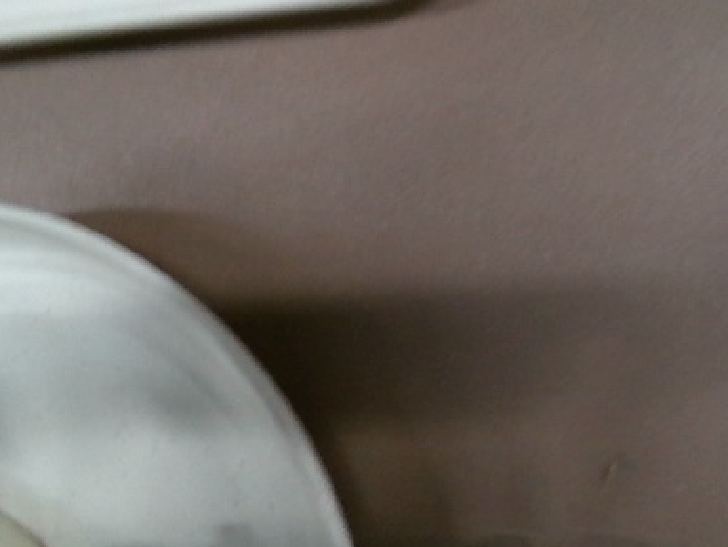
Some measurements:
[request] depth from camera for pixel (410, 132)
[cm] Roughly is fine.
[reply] Roughly 16 centimetres from the viewpoint.
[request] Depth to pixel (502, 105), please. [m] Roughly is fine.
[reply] Pixel (502, 105) sits about 0.16 metres away.
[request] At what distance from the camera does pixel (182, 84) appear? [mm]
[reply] Its depth is about 181 millimetres.
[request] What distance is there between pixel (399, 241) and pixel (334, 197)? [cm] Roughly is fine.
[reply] That's roughly 2 centimetres.
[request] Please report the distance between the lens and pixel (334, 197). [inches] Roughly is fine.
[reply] Its depth is about 7 inches.
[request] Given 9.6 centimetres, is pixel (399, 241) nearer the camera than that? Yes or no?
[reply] no
